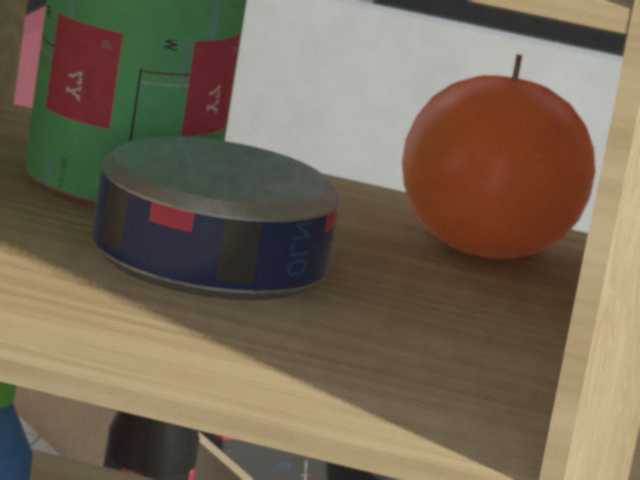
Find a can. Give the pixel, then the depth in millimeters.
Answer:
[215,218], 934 millimeters

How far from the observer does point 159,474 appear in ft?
4.491

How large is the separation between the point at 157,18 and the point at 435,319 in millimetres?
150

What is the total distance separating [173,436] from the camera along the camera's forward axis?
4.486 ft

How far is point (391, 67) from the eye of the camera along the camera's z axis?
2.075 meters

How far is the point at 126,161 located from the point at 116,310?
0.222 feet

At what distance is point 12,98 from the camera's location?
44.96 inches

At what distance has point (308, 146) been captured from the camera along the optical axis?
210.7 cm

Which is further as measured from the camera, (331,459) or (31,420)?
(31,420)

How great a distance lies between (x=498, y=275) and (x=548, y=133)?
0.057 m

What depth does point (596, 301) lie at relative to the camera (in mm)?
805

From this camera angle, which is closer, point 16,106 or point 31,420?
point 16,106

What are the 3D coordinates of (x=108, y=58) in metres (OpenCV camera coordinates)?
(-0.077, -0.066, 1.001)

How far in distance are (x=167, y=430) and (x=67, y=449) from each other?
0.229 meters

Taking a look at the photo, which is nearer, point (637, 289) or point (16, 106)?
point (637, 289)

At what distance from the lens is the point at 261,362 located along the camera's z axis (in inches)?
35.11

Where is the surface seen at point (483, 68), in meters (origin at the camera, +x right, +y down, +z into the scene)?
(0.122, -0.128, 2.058)

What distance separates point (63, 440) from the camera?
5.206 ft
